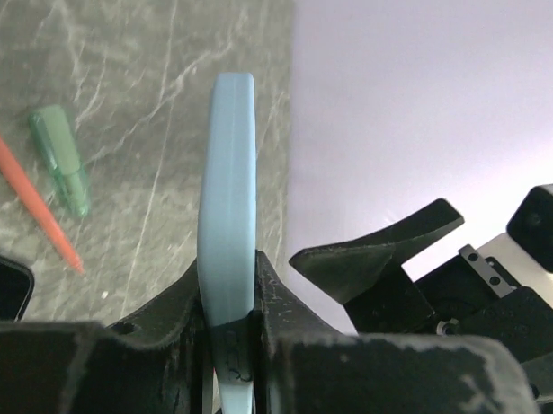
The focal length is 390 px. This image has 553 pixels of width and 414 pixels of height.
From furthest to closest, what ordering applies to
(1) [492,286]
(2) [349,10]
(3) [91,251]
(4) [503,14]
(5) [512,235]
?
(2) [349,10]
(4) [503,14]
(3) [91,251]
(5) [512,235]
(1) [492,286]

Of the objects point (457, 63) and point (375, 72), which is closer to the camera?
point (457, 63)

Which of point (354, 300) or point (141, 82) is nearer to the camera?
point (354, 300)

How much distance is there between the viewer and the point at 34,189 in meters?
0.255

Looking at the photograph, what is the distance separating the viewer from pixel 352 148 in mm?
779

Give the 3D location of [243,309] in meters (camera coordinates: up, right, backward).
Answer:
(-0.024, -0.008, -0.091)

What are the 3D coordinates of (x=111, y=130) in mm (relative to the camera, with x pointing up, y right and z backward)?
(66, -144, -329)

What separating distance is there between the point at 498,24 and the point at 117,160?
67.9cm

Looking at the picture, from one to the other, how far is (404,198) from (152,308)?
717 mm

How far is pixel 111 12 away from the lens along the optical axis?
0.322 m

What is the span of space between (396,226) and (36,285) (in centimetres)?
25.6

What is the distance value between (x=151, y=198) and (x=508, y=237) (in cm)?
30.6

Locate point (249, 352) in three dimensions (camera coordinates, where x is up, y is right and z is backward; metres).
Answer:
(-0.037, -0.007, -0.098)

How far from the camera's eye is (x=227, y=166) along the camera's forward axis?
0.295ft

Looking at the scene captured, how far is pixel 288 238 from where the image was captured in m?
0.838

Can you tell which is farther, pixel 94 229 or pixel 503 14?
pixel 503 14

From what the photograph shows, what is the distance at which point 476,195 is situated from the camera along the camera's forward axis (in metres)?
0.708

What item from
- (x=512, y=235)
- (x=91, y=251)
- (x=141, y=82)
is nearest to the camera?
(x=512, y=235)

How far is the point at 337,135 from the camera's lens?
0.789 m

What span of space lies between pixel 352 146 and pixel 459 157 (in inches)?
7.62

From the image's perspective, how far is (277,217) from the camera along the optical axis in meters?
0.730

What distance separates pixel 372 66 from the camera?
758 mm

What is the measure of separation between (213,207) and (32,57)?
0.254 meters
